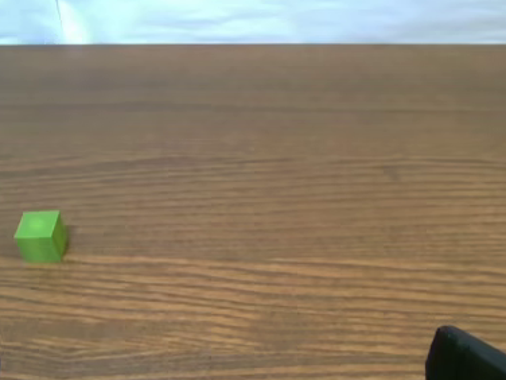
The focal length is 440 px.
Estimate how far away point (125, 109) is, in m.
0.475
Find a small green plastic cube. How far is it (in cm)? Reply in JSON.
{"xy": [42, 235], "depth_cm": 30.9}
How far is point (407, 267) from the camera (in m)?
0.310
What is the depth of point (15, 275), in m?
0.308
